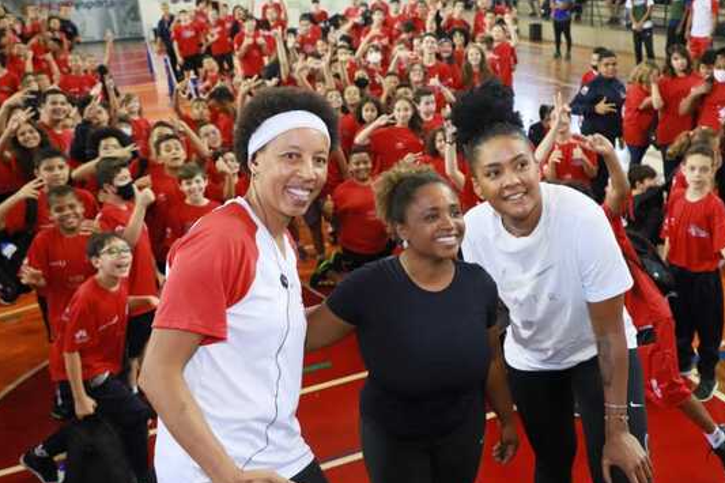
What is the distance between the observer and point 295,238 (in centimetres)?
840

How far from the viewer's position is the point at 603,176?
292 inches

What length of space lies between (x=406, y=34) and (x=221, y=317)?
1187 centimetres

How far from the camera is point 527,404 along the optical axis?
2888 millimetres

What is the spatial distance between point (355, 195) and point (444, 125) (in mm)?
985

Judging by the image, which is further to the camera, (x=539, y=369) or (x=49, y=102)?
(x=49, y=102)

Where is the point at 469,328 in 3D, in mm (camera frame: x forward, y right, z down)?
(2544, 368, 297)

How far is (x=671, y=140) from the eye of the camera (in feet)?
24.5

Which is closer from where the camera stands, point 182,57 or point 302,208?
point 302,208

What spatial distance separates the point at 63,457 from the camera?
4.65 metres

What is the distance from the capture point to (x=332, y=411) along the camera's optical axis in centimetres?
522

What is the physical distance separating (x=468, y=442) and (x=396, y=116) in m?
4.89

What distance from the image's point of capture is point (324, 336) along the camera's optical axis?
2549mm

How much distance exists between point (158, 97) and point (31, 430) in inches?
516

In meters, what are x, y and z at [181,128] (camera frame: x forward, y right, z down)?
(7.26, -1.68, -1.06)

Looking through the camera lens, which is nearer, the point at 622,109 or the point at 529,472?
the point at 529,472

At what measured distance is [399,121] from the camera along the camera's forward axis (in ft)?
23.4

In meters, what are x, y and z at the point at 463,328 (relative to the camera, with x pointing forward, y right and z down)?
(2.53, 0.34, 0.30)

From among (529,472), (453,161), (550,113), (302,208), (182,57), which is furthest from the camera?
(182,57)

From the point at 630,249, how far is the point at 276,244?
1.95 m

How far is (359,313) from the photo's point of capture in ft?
8.38

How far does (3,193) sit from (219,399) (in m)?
5.70

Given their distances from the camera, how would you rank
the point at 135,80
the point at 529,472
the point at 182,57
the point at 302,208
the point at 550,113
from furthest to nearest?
the point at 135,80, the point at 182,57, the point at 550,113, the point at 529,472, the point at 302,208
